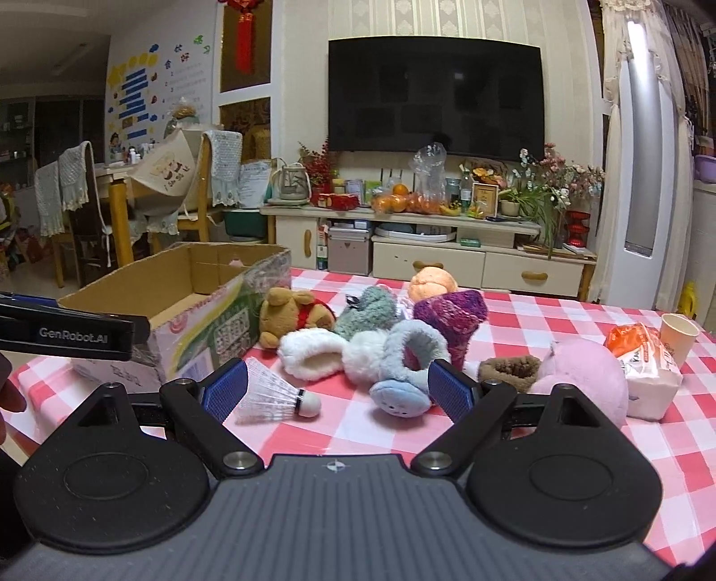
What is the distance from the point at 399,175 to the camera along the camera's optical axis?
1397mm

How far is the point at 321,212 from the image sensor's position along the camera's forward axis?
129.1 centimetres

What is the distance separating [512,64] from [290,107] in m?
1.079

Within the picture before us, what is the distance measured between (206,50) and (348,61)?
1.033 m

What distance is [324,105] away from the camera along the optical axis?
142.0 cm

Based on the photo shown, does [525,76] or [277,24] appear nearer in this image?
[525,76]

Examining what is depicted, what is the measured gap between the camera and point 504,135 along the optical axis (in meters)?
1.154

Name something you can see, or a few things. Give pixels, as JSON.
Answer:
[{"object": "red scarf", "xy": [304, 316]}, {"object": "purple knitted hat", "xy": [452, 317]}, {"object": "pale blue fluffy slipper", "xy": [410, 366]}, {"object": "pink round plush toy", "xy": [581, 378]}, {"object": "white feathered shuttlecock", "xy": [278, 395]}, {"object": "red-and-white checked tablecloth", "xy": [664, 463]}]

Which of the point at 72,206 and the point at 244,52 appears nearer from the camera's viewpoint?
the point at 72,206

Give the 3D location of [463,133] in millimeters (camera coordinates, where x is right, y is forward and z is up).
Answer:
(469, 1215, 672)

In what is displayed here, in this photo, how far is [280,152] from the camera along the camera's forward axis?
5.165 ft

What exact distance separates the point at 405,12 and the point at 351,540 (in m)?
1.753

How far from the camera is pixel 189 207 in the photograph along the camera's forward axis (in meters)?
1.529

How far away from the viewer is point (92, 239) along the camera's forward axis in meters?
1.305

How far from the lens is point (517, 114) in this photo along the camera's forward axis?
109.9 cm

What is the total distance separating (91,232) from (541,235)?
2.046 m

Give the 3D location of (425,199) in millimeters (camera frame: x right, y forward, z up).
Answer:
(300, 1272, 386)

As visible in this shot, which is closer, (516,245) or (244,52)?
(516,245)
